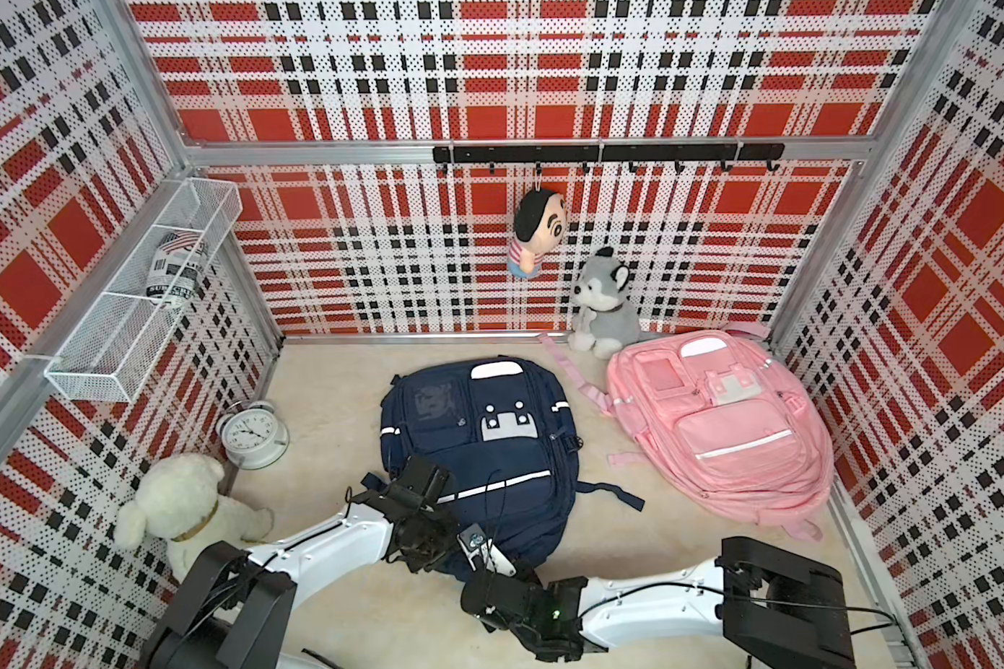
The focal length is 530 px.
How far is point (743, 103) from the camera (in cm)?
87.6
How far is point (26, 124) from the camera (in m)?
0.632
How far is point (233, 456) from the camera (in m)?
1.010
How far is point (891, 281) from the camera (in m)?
0.912
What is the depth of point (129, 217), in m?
0.808
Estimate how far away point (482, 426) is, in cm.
102.8
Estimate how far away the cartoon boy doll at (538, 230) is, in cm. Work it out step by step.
Physical span: about 14.8 cm
Edges: (533, 270), (543, 189)
Span in the image = sqrt((543 - 533)^2 + (270 - 189)^2) = 82 px
Distance = focal length * physical span / span in the image = 530 * 14.8 / 82 = 95.7 cm
